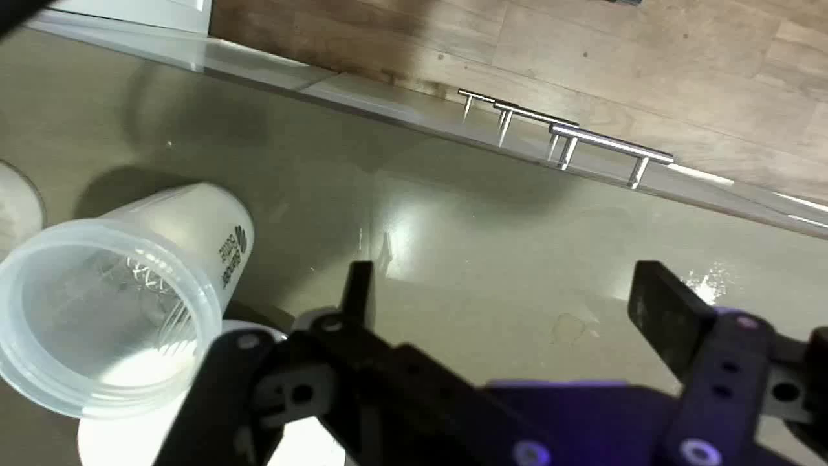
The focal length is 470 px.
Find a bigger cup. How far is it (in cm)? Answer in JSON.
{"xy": [119, 280], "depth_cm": 27.5}
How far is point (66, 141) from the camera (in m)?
0.30
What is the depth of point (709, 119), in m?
1.19
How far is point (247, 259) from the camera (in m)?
0.31
